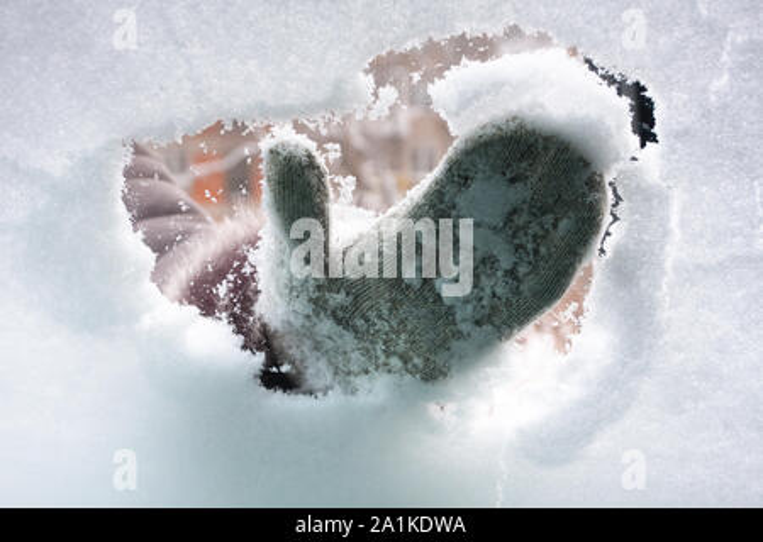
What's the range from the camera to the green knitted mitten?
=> roughly 41 centimetres
